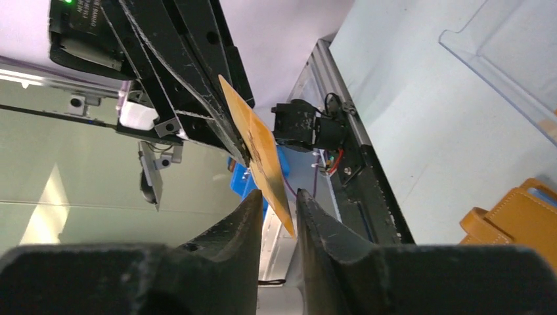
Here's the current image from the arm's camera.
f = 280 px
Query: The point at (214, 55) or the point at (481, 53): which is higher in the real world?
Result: It's the point at (214, 55).
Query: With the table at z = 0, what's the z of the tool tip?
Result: I'd estimate 27.1 cm.
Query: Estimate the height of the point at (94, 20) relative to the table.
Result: Its height is 39.7 cm.
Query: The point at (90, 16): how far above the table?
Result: It's 40.0 cm up.
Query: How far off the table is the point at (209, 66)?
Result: Its height is 31.2 cm.
